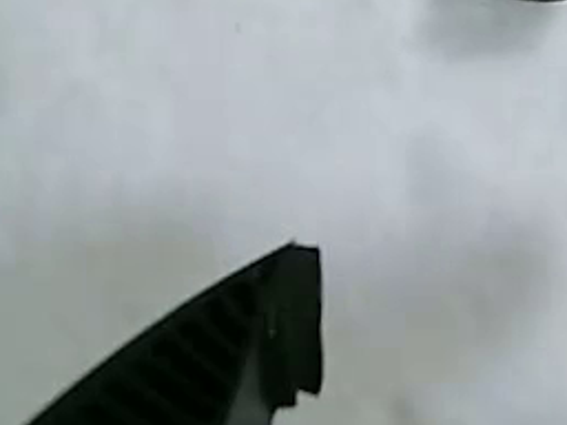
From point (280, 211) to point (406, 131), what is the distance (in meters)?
0.024

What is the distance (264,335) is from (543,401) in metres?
0.051

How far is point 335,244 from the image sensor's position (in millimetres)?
157

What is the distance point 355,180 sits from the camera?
0.158 meters

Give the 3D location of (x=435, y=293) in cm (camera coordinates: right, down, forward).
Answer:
(2.3, 1.2, 15.2)

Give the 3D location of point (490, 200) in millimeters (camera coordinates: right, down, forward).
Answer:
(32, -2, 153)

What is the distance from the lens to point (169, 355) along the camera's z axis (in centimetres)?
11.4

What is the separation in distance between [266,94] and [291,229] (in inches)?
0.90

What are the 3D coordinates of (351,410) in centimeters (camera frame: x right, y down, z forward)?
(1.0, 3.0, 15.2)

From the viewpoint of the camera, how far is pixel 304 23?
0.538ft

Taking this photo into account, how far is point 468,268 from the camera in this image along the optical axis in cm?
15.2

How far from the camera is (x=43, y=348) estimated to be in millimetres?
164

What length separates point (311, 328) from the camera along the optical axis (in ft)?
0.427

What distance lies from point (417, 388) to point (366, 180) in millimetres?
33

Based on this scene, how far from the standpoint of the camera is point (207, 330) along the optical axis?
0.116 metres

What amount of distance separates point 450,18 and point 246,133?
3.8 centimetres

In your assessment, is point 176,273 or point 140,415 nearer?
point 140,415

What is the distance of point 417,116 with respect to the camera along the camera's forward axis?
0.157 meters
